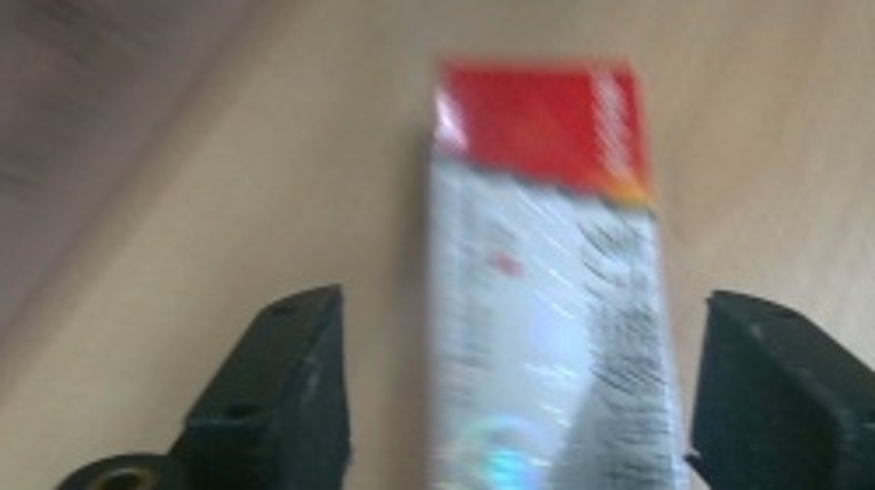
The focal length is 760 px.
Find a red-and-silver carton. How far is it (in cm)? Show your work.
Position in the image: (565, 432)
Endpoints: (432, 402), (677, 402)
Apparent size = 677 - 432 = 245 px
Actual size: about 3.7 cm
Depth = focal length * actual size / apparent size = 760 * 3.7 / 245 = 11.5 cm
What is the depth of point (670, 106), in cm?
17.5
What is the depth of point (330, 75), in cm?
17.7
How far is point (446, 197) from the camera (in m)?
0.14
